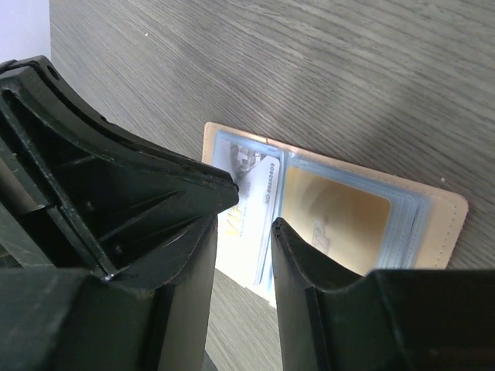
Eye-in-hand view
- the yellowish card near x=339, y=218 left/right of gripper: Right.
